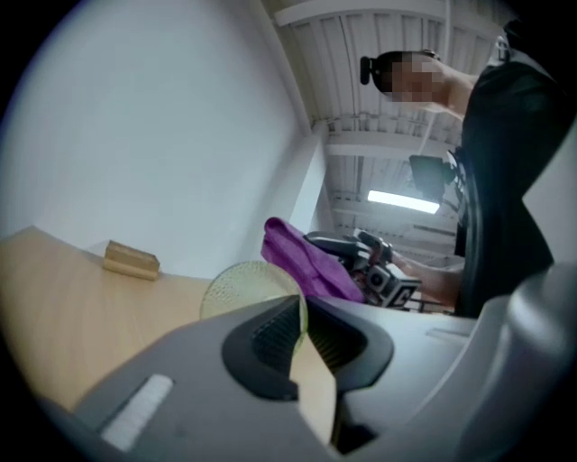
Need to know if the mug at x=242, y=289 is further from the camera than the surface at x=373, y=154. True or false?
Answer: False.
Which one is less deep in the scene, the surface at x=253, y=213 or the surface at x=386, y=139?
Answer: The surface at x=253, y=213.
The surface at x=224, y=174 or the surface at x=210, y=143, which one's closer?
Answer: The surface at x=210, y=143.
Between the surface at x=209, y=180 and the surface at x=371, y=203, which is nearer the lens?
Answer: The surface at x=209, y=180.
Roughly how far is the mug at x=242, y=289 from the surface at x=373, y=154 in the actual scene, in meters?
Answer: About 1.935 m.
